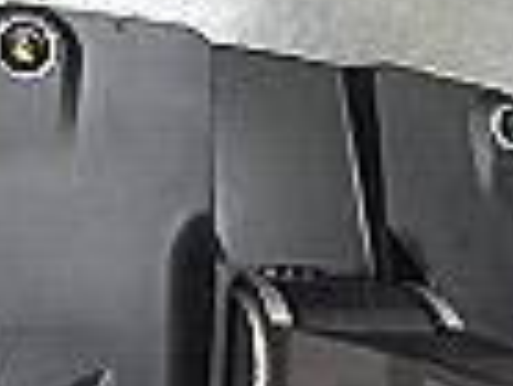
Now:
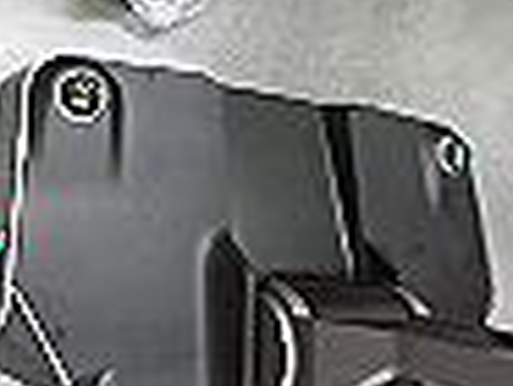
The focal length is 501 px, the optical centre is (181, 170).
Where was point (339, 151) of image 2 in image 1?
[362, 123]
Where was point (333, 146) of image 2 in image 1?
[356, 116]
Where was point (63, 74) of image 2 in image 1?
[5, 22]
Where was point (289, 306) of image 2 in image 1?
[267, 310]
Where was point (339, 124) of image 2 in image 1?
[365, 88]
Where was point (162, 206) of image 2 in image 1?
[123, 181]
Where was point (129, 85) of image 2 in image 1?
[88, 36]
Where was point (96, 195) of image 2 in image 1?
[40, 166]
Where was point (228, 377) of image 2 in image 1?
out of view
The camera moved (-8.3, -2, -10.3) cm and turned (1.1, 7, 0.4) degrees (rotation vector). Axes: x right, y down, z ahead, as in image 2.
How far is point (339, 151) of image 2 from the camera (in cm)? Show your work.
In image 1: (362, 123)
Lens distortion: small
With the camera's turn undone = (362, 123) rotated by (-1.1, -7, -0.4) degrees = (295, 133)
Shift in x = 295 - 339 = -44 px
Pixels from centre = 295 - 181 = 114 px
Depth = (focal length * move right - pixels from centre * move ahead) / shift = (501 * (-8.3) - 114 * (-10.3)) / (-44) = (-4158.3 - (-1174.2)) / (-44) = -2984.1 / (-44) = 67.8 cm
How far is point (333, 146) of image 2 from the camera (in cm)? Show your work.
In image 1: (356, 116)
Lens distortion: small
With the camera's turn undone = (356, 116) rotated by (-1.1, -7, -0.4) degrees = (289, 126)
Shift in x = 289 - 333 = -44 px
Pixels from centre = 289 - 181 = 108 px
Depth = (focal length * move right - pixels from centre * move ahead) / shift = (501 * (-8.3) - 108 * (-10.3)) / (-44) = (-4158.3 - (-1112.4)) / (-44) = -3045.9 / (-44) = 69.2 cm
